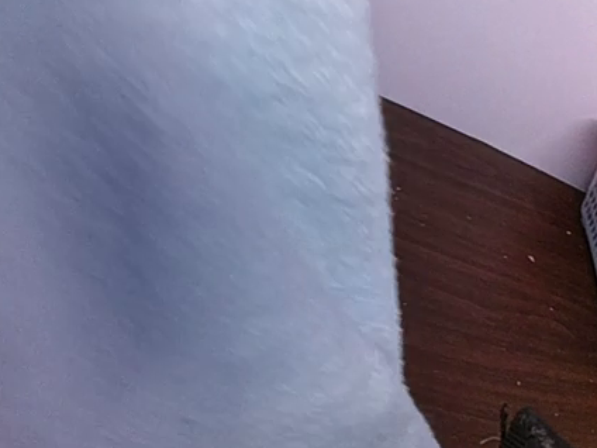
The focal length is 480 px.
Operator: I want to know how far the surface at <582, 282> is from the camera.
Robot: The surface at <582, 282> sits 38.7 cm from the camera.
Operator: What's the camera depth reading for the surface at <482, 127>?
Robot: Along the camera's viewing axis, the surface at <482, 127> is 48.9 cm out.
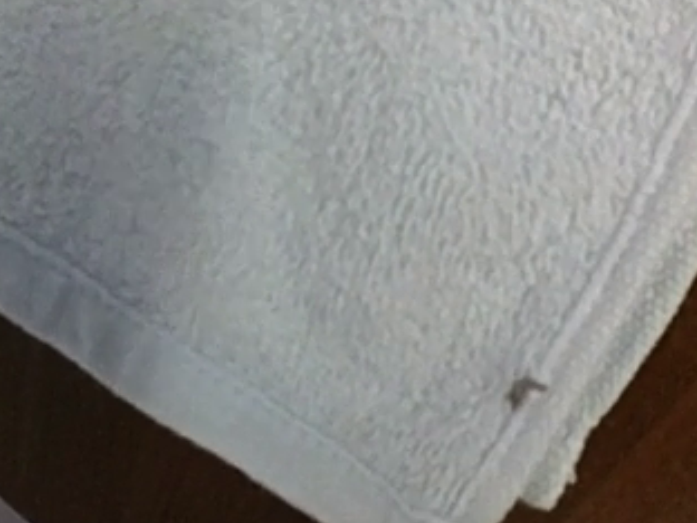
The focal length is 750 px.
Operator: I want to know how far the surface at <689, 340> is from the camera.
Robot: The surface at <689, 340> sits 10.3 cm from the camera.
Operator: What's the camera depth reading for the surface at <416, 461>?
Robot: Along the camera's viewing axis, the surface at <416, 461> is 12.4 cm out.
